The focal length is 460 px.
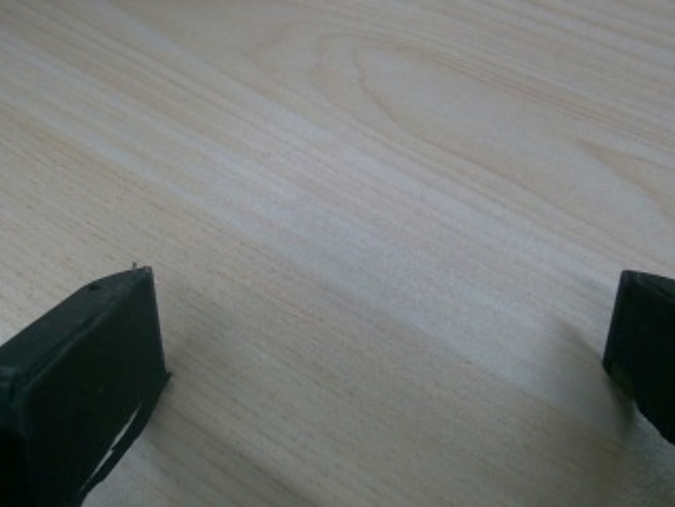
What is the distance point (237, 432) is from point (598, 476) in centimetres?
6.9

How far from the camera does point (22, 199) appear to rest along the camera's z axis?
0.116 m

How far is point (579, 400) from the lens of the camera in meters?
0.091

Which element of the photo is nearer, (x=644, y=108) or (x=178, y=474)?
(x=178, y=474)

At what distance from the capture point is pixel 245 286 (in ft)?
0.341

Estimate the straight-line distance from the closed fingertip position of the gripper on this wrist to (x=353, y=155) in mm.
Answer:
34

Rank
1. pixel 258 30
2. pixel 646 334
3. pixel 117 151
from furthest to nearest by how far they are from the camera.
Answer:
pixel 258 30 → pixel 117 151 → pixel 646 334

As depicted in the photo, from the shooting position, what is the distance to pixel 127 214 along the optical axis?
0.113 m

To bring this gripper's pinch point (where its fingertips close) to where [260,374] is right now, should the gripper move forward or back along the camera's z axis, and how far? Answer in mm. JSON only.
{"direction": "back", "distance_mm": 18}

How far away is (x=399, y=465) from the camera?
8.7 centimetres

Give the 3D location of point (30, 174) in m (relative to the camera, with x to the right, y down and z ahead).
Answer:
(-0.080, -0.021, 0.120)

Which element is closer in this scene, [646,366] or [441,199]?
[646,366]

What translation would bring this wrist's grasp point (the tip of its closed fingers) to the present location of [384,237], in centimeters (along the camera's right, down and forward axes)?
(0.2, -1.0, -0.3)

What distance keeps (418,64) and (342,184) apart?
0.164 feet

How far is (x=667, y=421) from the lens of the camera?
0.237ft

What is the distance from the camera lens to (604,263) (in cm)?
10.6

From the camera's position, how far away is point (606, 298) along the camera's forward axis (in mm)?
101

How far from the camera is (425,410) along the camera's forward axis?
0.299ft

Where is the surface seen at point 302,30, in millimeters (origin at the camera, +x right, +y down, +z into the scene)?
(-11, -71, 145)

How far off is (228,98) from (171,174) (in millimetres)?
29

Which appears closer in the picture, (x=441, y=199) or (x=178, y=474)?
(x=178, y=474)

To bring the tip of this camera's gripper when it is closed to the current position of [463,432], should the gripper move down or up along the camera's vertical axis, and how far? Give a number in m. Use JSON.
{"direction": "down", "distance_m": 0.028}

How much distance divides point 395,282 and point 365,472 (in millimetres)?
40

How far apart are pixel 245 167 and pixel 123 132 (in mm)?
37

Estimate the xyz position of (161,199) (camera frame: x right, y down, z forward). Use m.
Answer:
(-0.044, -0.013, 0.115)

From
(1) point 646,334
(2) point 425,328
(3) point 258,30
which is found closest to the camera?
(1) point 646,334
